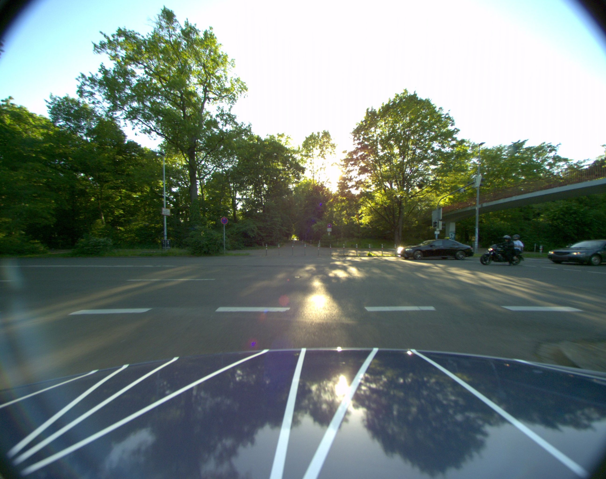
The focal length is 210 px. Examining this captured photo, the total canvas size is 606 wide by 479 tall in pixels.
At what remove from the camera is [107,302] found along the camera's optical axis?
5.44 metres

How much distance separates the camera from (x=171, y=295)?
6.01 m

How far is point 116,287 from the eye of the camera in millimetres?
6941

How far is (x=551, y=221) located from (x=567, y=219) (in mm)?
1077

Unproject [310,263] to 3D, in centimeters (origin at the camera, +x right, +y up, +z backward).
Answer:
(39, -130, -1305)

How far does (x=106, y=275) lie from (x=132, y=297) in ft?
14.5

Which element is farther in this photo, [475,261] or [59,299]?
[475,261]

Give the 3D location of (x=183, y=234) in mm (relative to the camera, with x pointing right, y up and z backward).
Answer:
(-14162, 926, -24912)

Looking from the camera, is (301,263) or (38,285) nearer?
(38,285)

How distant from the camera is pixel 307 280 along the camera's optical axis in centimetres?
821

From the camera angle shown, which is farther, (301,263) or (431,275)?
(301,263)

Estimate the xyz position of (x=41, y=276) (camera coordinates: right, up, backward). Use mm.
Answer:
(-10534, -1371, -8548)

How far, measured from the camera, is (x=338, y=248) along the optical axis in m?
24.6

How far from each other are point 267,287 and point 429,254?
40.9 feet

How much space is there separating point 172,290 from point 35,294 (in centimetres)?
366

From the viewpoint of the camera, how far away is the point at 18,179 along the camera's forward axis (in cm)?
1635

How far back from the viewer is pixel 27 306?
202 inches

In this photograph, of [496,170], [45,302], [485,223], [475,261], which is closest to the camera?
[45,302]

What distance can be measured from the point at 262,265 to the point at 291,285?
4977 millimetres

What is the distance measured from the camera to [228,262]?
1343 cm

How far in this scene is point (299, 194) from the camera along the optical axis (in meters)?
60.4

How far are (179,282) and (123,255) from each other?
45.7 feet

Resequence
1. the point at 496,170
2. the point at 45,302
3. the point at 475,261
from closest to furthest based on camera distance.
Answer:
the point at 45,302 → the point at 475,261 → the point at 496,170
